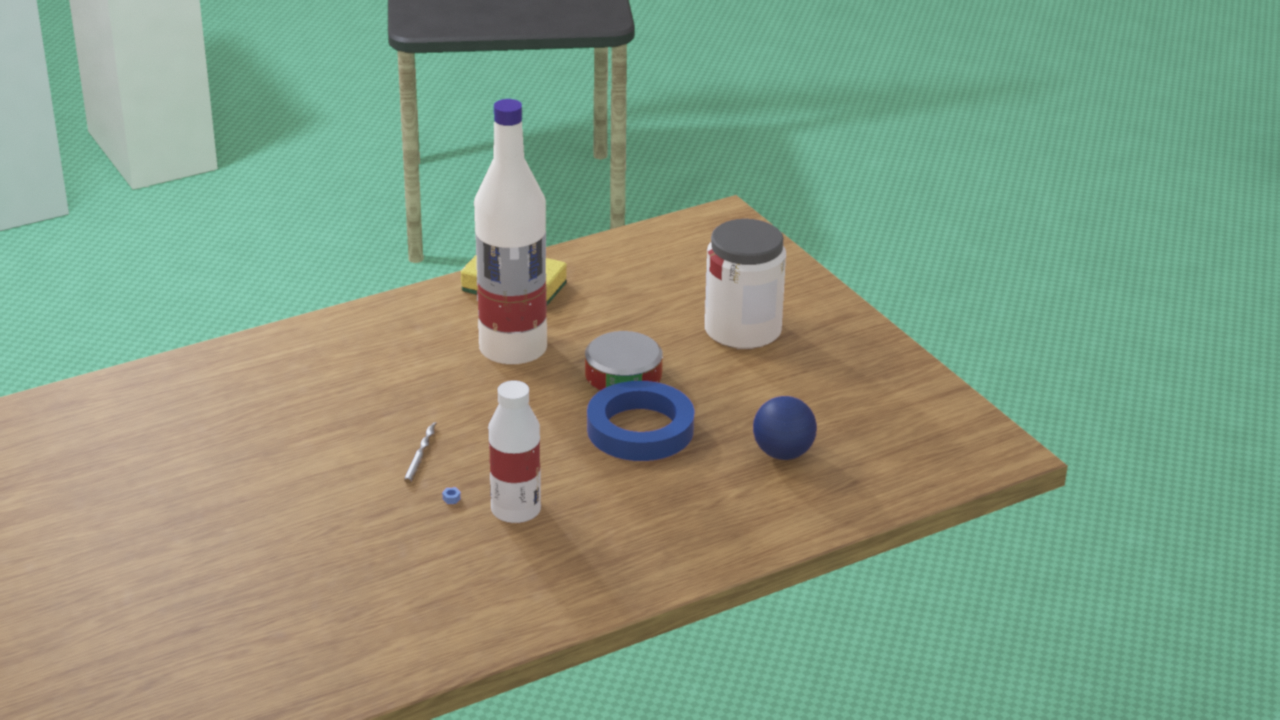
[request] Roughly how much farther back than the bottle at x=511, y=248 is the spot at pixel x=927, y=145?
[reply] roughly 2.15 m
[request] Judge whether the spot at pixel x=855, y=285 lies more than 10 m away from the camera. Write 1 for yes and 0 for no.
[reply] 0
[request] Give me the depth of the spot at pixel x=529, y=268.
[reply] roughly 2.34 m
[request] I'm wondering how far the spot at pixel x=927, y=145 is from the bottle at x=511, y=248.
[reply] roughly 2.30 m
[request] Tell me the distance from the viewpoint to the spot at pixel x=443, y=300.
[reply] roughly 2.51 m
